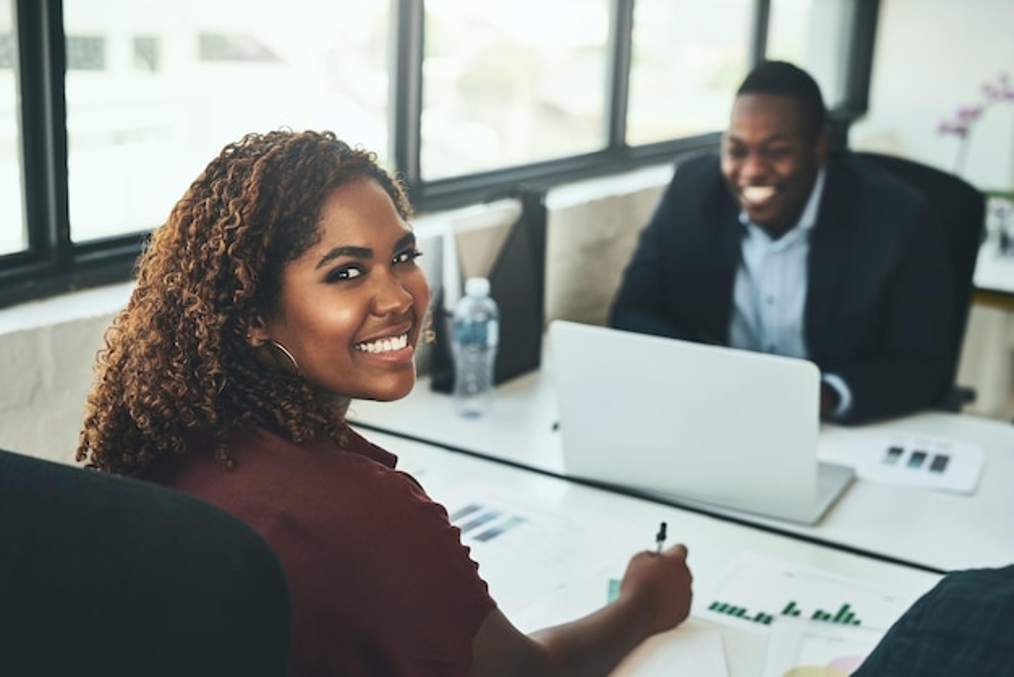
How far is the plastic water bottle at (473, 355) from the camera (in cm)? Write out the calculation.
Opposite edges: (473, 276), (473, 417)
Physical span: about 24.0 cm
Span in the image = 417 - 276 = 141 px
Focal length: about 1340 px
Distance = focal length * physical span / span in the image = 1340 * 24.0 / 141 = 228.1 cm
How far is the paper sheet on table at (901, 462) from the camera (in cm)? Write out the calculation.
Opposite edges: (818, 448), (982, 470)
Physical span: about 25.5 cm
Span in the image = sqrt((982 - 818)^2 + (470 - 448)^2) = 165 px
Distance = focal length * physical span / span in the image = 1340 * 25.5 / 165 = 207.1 cm
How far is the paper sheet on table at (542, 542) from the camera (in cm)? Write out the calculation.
Opposite edges: (439, 499), (628, 557)
Physical span: about 25.4 cm
Span in the image = sqrt((628 - 439)^2 + (557 - 499)^2) = 198 px
Distance = focal length * physical span / span in the image = 1340 * 25.4 / 198 = 171.9 cm
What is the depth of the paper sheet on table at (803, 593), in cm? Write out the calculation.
Opposite edges: (715, 582), (893, 622)
Physical span: about 21.6 cm
Span in the image = sqrt((893 - 715)^2 + (622 - 582)^2) = 182 px
Distance = focal length * physical span / span in the image = 1340 * 21.6 / 182 = 159.0 cm
